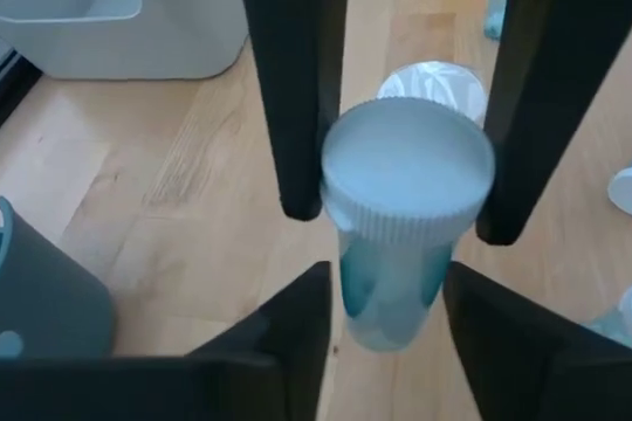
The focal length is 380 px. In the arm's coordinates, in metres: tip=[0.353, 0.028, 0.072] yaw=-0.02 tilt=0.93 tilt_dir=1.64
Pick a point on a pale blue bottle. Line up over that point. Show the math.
Pale blue bottle: pixel (382, 287)
Going straight down, the gripper lands at: (390, 280)
Offset right in the image ≈ -0.001 m
Offset up in the image ≈ -0.015 m
Image right, in the arm's axes = (cos(yaw), sin(yaw)) = (cos(-0.02), sin(-0.02)) = (1.000, -0.020)
Image up, in the arm's axes = (-sin(yaw), cos(yaw)) = (0.020, 1.000)
Move = offset right × image right + offset up × image up = -0.001 × (1.000, -0.020) + (-0.015) × (0.020, 1.000) = (-0.001, -0.015) m
New position = tip + move = (0.353, 0.028) + (-0.001, -0.015) = (0.352, 0.013) m
Length of the move = √((-0.001)² + (-0.015)²) = 0.015 m
Lined up before the move (within 0.02 m)? 0.015 < 0.02, so yes
